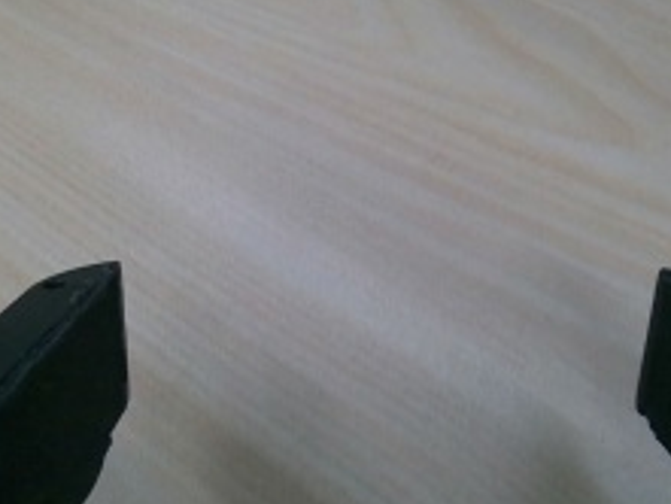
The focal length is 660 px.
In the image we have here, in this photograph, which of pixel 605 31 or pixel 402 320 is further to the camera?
pixel 605 31

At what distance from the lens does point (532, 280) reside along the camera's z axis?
5.22 inches

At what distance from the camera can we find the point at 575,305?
130 mm

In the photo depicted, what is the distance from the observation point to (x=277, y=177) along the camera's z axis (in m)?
0.146

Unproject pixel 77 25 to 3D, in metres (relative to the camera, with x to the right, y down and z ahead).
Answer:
(-0.068, -0.059, 0.171)

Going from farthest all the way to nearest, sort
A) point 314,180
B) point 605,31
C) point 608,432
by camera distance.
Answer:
1. point 605,31
2. point 314,180
3. point 608,432

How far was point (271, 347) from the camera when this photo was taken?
0.127 m

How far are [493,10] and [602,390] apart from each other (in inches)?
3.99

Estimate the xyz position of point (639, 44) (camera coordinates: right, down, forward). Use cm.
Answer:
(7.5, -5.2, 16.5)

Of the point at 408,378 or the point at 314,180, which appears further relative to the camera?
the point at 314,180

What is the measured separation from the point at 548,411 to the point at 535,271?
28mm

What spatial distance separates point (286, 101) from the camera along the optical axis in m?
0.157

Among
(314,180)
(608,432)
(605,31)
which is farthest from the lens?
(605,31)

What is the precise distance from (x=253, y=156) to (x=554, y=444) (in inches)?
3.37

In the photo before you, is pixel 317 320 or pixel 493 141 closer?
pixel 317 320

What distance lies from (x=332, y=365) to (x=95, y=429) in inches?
2.04

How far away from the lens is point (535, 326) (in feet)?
0.420

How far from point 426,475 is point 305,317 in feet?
0.121

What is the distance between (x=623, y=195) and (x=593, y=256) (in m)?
0.017

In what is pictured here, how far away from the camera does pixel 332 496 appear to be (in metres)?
0.113

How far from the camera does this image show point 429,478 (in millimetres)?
114

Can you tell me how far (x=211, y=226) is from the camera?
0.459 ft

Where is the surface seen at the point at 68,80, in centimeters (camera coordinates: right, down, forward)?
(-6.6, -4.3, 16.1)
